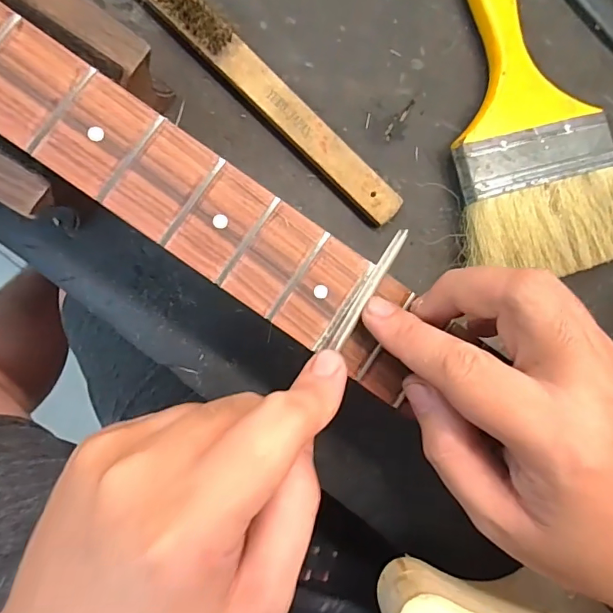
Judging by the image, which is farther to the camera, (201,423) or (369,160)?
(369,160)

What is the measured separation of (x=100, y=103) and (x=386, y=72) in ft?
0.539

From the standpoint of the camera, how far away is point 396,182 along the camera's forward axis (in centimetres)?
27.8

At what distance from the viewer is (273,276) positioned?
0.211 meters

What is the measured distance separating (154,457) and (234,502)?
31mm

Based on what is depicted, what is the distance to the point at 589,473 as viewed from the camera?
6.31 inches

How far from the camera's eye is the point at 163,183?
0.204 metres

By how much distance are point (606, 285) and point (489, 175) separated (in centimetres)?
11.2

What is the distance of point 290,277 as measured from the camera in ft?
0.695

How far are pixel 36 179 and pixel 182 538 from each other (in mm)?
163

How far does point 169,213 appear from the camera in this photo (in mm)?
205

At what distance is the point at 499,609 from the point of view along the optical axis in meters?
0.252

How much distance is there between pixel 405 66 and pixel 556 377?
0.678ft

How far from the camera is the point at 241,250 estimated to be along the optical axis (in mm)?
209

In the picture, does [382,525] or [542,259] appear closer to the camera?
[542,259]

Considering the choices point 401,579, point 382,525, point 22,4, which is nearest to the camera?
point 22,4

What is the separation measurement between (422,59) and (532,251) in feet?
0.444

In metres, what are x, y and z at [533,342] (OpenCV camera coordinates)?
(0.085, 0.013, 0.169)

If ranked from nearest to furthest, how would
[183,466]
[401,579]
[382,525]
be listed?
[183,466], [401,579], [382,525]

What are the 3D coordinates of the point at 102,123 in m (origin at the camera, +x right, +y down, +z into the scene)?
(-0.085, -0.077, 0.201)

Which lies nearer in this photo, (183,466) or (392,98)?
(183,466)

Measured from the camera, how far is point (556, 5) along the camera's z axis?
0.280 metres

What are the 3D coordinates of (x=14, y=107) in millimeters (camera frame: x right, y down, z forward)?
(-118, -81, 197)
